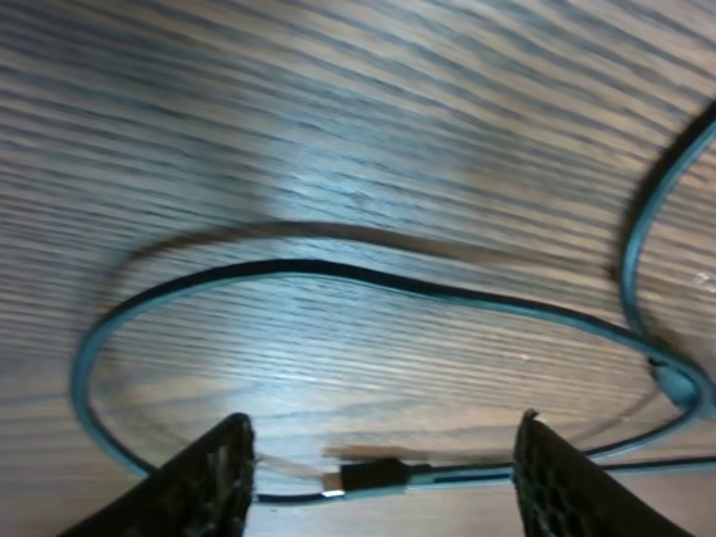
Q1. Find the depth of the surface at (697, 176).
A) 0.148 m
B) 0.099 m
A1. B

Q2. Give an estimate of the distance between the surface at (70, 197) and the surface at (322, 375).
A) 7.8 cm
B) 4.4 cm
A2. A

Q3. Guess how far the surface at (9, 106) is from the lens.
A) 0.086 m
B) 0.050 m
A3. A

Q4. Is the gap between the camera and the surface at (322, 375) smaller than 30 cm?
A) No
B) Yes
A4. B

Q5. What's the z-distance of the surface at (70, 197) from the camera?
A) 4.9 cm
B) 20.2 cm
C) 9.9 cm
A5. C

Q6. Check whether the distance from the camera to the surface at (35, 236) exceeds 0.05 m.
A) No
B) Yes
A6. B

